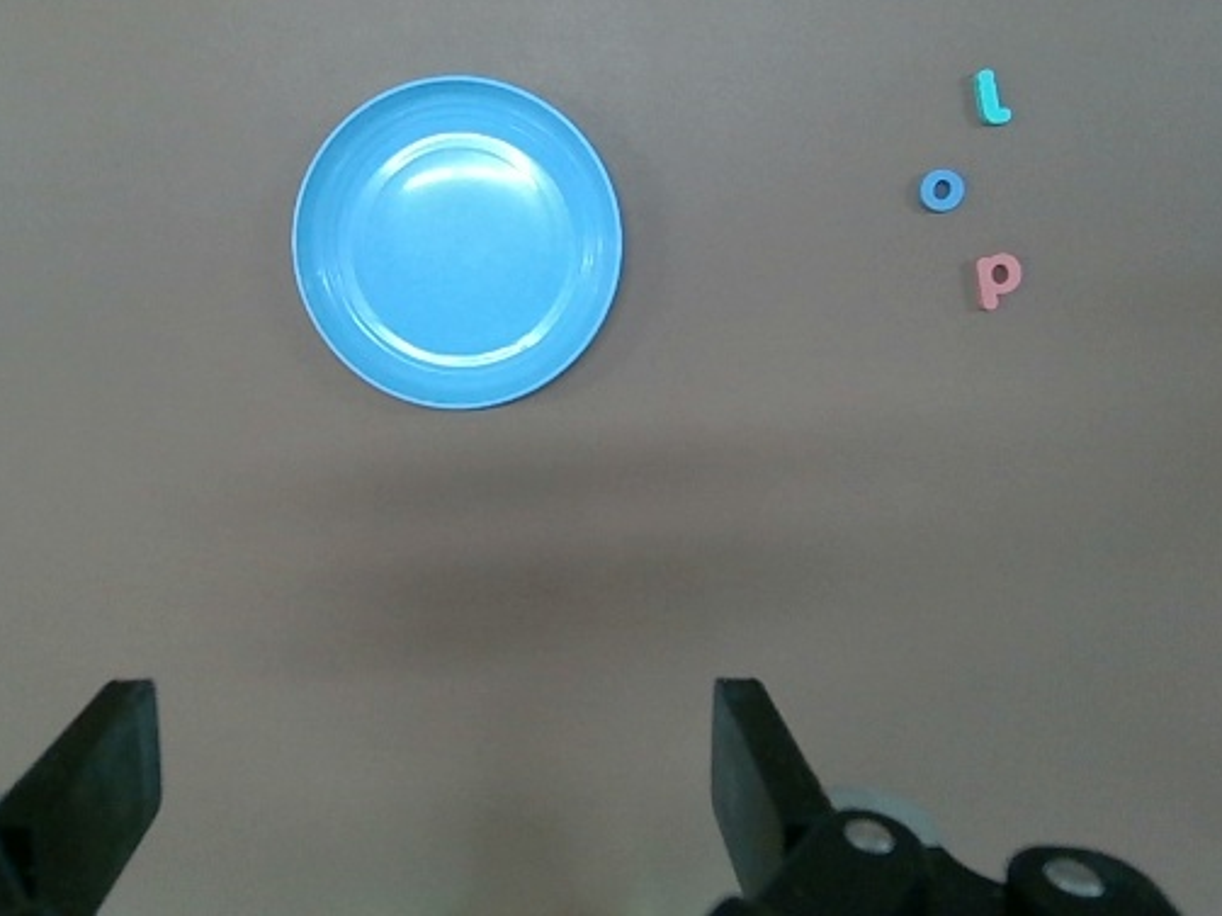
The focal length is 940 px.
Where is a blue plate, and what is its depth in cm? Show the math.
Pixel: (460, 244)
Opposite edges: (340, 125), (574, 359)
Size in pixels = sqrt((574 - 340)^2 + (359 - 125)^2) = 331 px
Real size ≈ 19.7 cm
Depth = focal length * real size / size in pixels = 940 * 19.7 / 331 = 55.9 cm
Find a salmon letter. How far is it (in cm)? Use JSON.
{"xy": [999, 275], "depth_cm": 56.2}
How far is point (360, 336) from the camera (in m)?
0.581
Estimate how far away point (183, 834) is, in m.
0.642
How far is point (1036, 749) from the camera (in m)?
0.596
